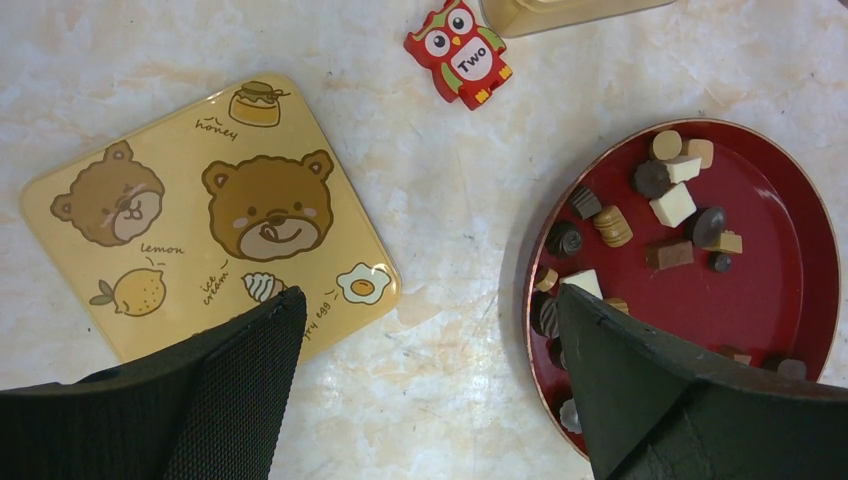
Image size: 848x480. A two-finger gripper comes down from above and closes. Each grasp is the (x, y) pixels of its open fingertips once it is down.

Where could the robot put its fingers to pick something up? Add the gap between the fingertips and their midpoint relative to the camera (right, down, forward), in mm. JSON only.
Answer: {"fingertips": [[677, 282], [711, 189]], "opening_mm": 83, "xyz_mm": [220, -4, 357]}

